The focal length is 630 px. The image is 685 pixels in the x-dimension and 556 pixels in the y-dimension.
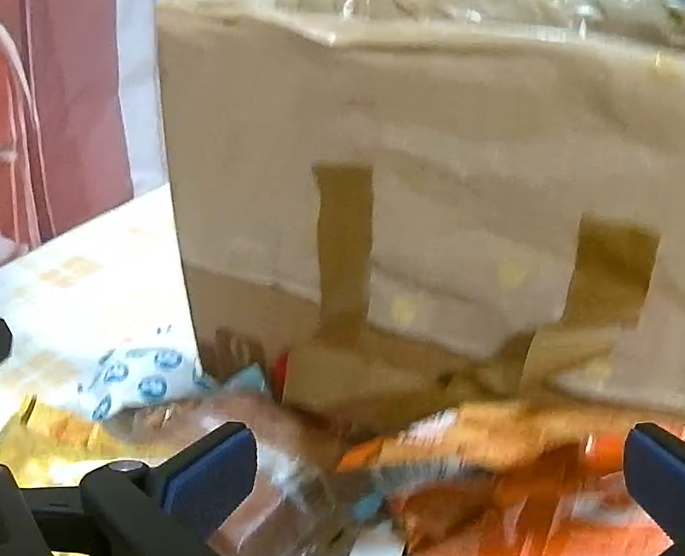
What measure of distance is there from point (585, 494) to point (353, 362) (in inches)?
4.96

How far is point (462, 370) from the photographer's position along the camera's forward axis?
0.25 meters

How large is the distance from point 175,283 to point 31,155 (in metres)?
0.23

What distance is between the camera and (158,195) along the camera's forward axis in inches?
25.55

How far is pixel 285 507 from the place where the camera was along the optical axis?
0.24 meters

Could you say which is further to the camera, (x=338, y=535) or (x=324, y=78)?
(x=338, y=535)

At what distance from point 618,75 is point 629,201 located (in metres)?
0.04

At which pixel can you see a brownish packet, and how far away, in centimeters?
(275, 479), 24.7 centimeters

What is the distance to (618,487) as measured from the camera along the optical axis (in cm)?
16.5

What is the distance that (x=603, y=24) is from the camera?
13.29 inches

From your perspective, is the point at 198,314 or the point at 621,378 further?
the point at 198,314

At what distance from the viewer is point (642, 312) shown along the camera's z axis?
20.4 centimetres

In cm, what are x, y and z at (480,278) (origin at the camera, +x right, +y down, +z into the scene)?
(5.1, 0.0, 23.4)

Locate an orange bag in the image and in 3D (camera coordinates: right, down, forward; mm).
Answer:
(556, 496), at (61, 64, 169)

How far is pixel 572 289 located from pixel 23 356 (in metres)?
0.37

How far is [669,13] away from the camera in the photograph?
31.5cm

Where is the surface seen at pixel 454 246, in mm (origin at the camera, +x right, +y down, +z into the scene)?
(42, -12, 234)

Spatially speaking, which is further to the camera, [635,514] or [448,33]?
[448,33]

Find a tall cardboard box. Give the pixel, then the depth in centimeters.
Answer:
[497, 190], 21.5 centimeters

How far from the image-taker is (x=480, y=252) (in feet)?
0.75
